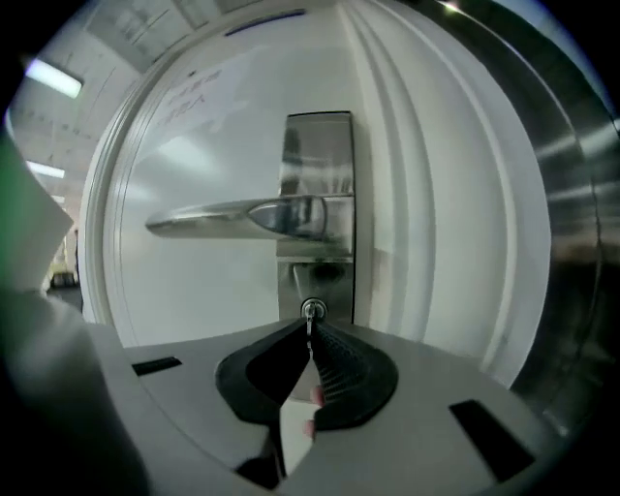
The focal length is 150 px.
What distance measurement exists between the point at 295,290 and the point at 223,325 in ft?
0.36

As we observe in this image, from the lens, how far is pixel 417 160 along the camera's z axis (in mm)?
81

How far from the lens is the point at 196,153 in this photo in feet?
0.49

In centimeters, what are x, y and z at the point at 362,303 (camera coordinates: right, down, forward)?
(4.4, 4.8, 11.6)

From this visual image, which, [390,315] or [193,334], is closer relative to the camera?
[390,315]

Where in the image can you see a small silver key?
(308, 326)

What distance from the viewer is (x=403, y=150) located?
0.09 meters

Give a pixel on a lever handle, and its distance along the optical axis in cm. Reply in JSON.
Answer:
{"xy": [243, 218], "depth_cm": 6.3}

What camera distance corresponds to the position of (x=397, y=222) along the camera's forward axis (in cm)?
8.9

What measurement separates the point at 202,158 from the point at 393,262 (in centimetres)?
24.1

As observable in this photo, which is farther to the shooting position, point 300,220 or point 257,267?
point 257,267

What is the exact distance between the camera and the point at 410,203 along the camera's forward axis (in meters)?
0.09

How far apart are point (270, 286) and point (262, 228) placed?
85 mm

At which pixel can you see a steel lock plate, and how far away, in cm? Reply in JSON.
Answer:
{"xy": [319, 156], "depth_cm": 11.9}

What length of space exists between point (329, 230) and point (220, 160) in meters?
0.15

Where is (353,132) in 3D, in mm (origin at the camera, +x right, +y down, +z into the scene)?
(41, -111, 116)

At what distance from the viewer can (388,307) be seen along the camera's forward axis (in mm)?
91

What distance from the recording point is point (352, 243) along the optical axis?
11.1cm

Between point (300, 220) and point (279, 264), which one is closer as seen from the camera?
point (300, 220)

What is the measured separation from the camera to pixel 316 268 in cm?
11.6
